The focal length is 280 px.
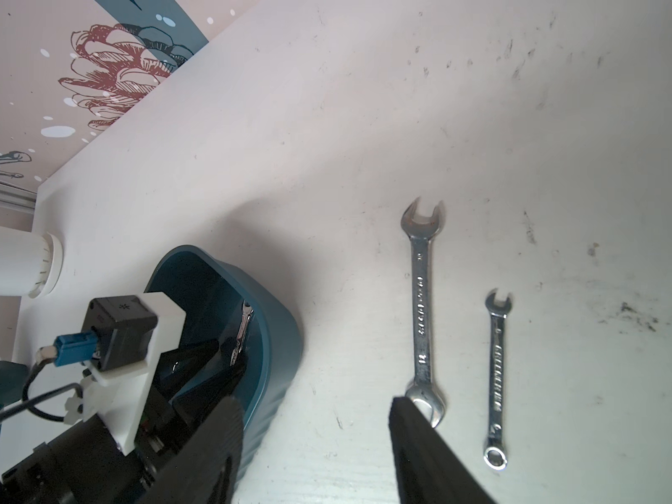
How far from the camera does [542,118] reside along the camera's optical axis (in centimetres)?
20.7

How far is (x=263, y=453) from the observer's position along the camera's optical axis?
0.824ft

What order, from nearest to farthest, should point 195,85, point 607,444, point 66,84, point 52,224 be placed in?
point 607,444 < point 195,85 < point 66,84 < point 52,224

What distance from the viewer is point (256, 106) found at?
13.17 inches

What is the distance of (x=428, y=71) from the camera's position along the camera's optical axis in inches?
9.80

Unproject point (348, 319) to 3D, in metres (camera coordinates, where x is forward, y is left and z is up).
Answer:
(0.240, -0.010, -0.053)

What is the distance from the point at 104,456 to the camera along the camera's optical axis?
164 millimetres

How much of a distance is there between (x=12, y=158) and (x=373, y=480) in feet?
2.748

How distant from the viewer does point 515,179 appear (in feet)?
0.682

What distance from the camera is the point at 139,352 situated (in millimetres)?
163

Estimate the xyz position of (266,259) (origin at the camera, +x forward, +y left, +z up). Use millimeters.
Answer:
(287, 72, -7)

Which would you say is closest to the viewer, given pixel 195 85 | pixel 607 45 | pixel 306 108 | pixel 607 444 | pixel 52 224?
pixel 607 444

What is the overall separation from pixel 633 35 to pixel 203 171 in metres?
0.397

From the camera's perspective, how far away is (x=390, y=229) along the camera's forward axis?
0.238 m

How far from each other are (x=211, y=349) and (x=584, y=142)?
13.04 inches

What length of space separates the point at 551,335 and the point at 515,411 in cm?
4.9

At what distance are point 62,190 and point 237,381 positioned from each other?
0.611 meters

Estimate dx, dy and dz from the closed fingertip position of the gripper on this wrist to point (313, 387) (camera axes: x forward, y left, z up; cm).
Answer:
(14.7, 1.3, -5.8)

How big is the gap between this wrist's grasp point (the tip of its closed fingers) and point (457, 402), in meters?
0.143

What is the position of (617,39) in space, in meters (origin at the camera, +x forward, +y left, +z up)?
(0.198, -0.182, 0.130)

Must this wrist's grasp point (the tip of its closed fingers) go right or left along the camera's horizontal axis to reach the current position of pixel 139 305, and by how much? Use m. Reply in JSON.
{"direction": "left", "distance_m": 0.114}

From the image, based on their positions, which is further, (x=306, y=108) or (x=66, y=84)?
(x=66, y=84)

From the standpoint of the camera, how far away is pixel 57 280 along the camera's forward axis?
1.588ft

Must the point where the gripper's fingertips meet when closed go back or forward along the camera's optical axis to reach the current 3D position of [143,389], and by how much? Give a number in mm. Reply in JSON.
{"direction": "forward", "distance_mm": 73}

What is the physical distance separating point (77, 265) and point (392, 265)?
1.812 feet

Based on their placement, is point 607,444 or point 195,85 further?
point 195,85

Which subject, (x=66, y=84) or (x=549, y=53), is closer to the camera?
(x=549, y=53)
